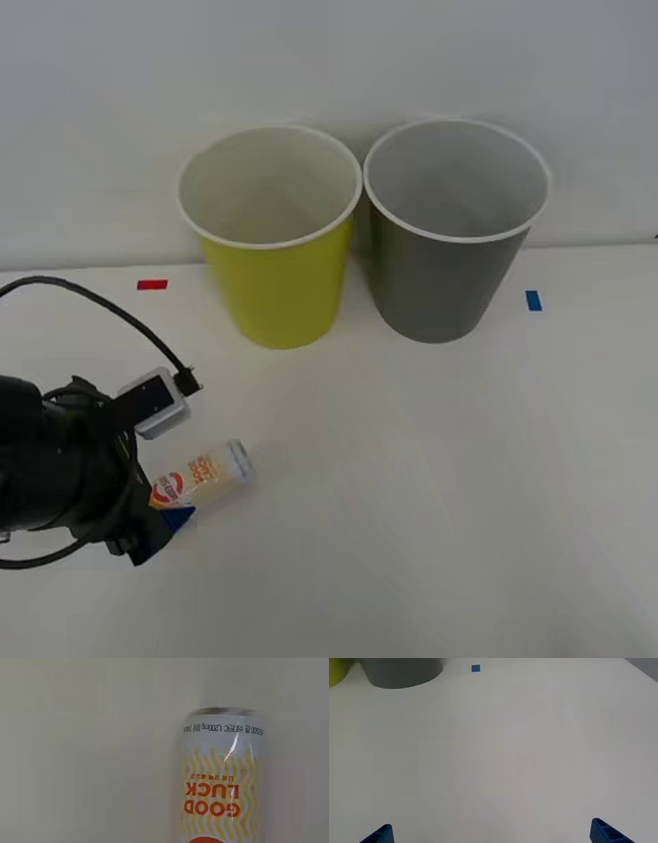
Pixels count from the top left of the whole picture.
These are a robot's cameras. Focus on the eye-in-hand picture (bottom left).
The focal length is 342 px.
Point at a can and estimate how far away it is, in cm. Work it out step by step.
Position in the image: (217, 824)
Endpoints: (179, 823), (261, 827)
Size in pixels = sqrt((261 - 179)^2 + (827 - 823)^2) = 82 px
Physical size: about 4.9 cm
Distance from the camera = focal length * physical size / size in pixels = 342 * 4.9 / 82 = 20.4 cm
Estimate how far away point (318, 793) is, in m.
0.231
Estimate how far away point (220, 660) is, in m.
0.246
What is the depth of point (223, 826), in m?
0.192
